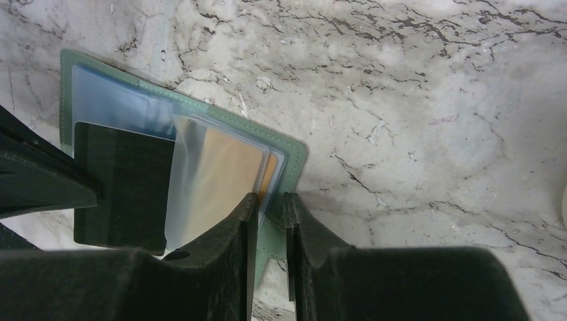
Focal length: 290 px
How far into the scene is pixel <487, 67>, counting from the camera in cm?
approx. 11.1 cm
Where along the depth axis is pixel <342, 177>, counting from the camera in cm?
approx. 14.3 cm
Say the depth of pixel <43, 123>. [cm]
approx. 20.5 cm
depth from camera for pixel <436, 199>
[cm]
approx. 13.1 cm
